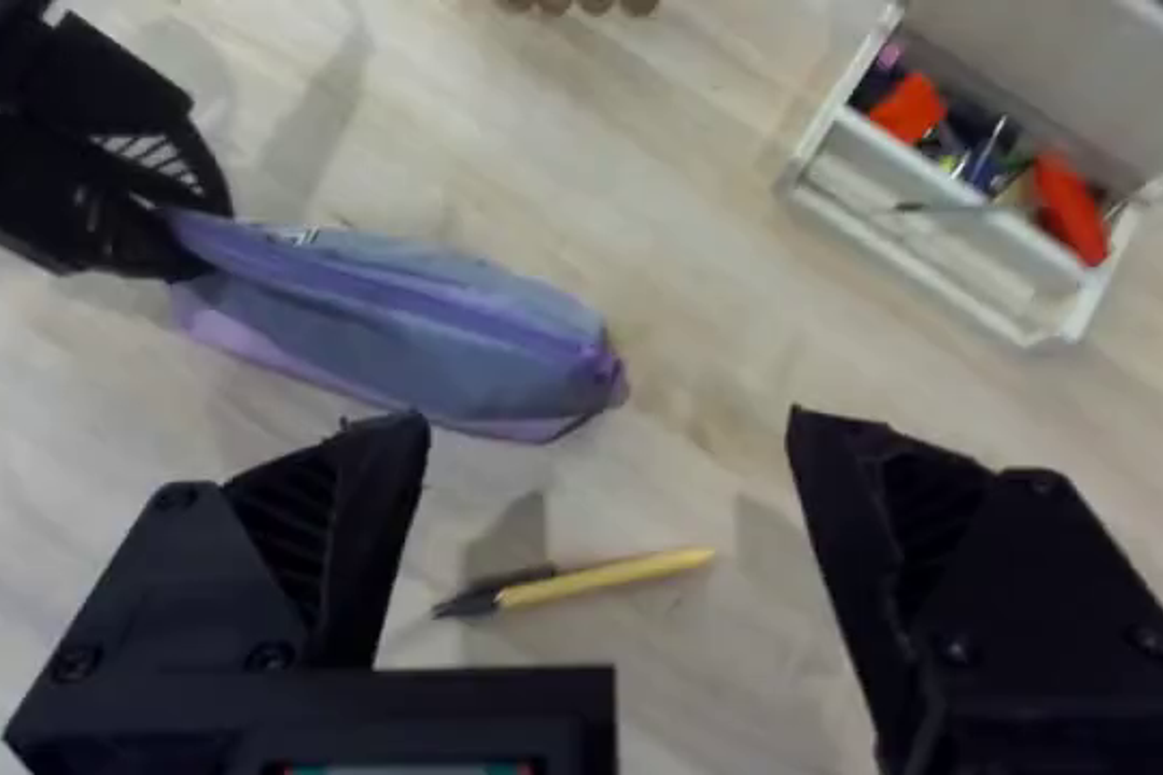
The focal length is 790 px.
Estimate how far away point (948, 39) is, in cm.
43.6
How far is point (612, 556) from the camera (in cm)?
41.2
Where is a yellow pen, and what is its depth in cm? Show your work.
Position in the image: (539, 584)
Edge pixels: (434, 608), (706, 549)
Apparent size = sqrt((706 - 434)^2 + (608 - 549)^2) = 278 px
Physical size: about 14.1 cm
Distance = focal length * physical size / apparent size = 790 * 14.1 / 278 = 40.1 cm
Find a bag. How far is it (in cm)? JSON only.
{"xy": [395, 321], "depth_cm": 33.2}
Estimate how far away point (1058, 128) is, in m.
0.44
